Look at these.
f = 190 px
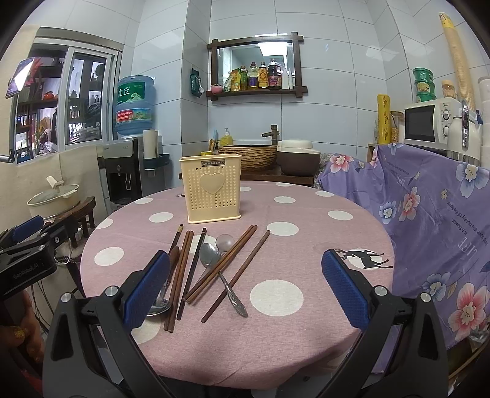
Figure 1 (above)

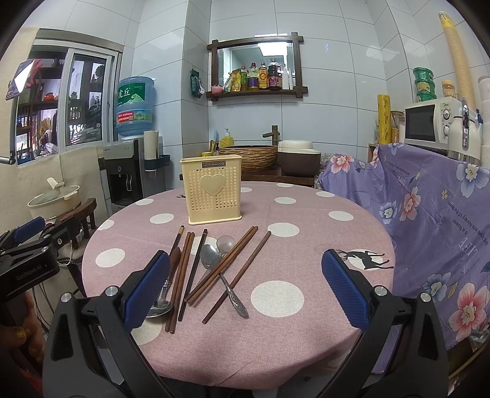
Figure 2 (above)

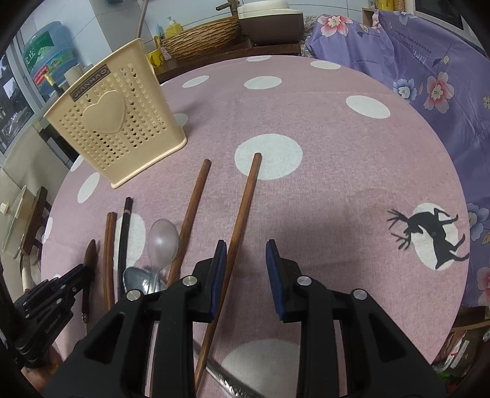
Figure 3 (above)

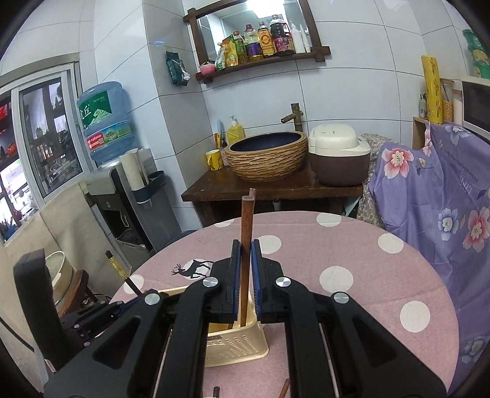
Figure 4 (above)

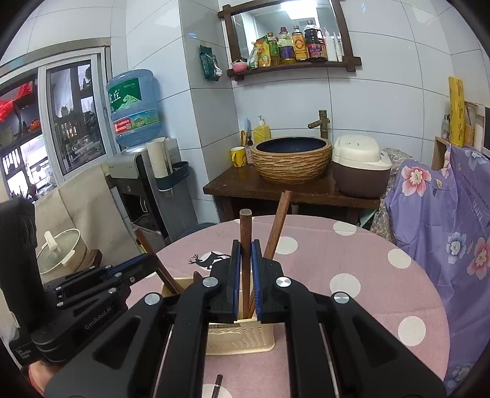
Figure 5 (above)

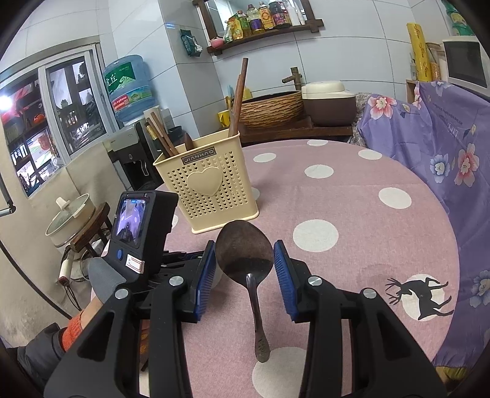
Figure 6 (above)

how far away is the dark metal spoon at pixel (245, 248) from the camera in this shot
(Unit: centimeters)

approx. 11.5 centimetres

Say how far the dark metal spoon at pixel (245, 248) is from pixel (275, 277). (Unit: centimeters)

approx. 14.2 centimetres

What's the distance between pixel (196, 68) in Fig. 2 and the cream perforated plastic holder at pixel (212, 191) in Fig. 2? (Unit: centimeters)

approx. 120.7 centimetres

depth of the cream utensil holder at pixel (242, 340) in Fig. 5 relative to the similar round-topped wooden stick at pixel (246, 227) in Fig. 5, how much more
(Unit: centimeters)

approx. 7.4 centimetres

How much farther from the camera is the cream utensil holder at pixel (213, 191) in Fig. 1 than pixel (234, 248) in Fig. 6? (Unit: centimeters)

31.8 centimetres

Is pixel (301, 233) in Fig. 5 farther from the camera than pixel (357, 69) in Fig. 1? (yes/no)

no

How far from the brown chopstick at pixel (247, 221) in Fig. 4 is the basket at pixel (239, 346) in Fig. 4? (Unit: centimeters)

approx. 17.5 centimetres

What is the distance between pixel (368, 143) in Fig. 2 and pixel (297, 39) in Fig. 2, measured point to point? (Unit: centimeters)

approx. 97.5 centimetres

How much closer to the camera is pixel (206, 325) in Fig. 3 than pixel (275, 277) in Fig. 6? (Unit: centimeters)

11.6 centimetres

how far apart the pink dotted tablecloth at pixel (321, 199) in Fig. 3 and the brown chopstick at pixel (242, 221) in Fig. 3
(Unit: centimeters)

approx. 7.0 centimetres

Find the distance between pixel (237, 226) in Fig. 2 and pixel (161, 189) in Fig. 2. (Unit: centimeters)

approx. 95.5 centimetres

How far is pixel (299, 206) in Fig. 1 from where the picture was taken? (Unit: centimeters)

approx. 53.4 centimetres

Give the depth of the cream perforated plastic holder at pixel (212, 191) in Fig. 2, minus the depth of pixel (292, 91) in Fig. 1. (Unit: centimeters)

-75.0 centimetres

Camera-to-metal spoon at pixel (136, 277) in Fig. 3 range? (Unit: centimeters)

approx. 12.9 centimetres

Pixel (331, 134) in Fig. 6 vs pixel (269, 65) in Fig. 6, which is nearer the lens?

pixel (331, 134) in Fig. 6

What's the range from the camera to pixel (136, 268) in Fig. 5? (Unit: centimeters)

approx. 13.8 centimetres

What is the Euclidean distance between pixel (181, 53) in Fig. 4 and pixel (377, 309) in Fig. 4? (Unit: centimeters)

approx. 132.2 centimetres

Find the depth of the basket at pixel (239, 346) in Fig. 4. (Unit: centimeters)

approx. 17.4 centimetres

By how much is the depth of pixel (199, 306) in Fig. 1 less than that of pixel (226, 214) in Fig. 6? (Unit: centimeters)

12.6 centimetres

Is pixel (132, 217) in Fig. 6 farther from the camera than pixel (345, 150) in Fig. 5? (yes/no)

no

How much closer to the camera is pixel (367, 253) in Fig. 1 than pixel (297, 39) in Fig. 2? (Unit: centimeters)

73.4 centimetres

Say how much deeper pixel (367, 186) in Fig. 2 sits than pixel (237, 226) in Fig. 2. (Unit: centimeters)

approx. 39.3 centimetres

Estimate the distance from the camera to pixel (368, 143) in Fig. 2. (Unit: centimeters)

approx. 118.7 centimetres

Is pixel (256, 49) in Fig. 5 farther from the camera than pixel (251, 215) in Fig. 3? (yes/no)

yes

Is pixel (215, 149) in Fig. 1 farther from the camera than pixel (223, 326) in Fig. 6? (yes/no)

yes

